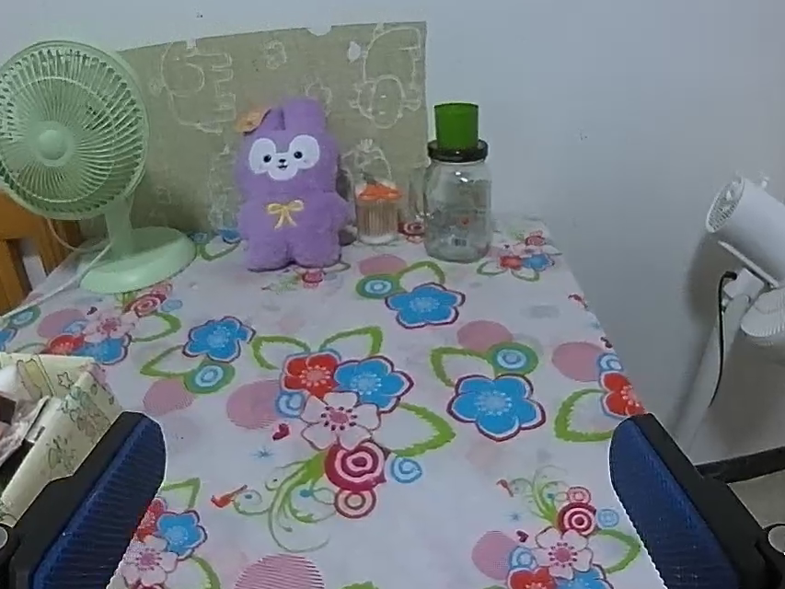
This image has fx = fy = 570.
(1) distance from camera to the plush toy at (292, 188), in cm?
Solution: Around 67.5 cm.
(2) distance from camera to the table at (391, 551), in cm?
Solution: Around 33.0 cm.
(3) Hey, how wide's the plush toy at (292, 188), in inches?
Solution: Around 4.8 in.
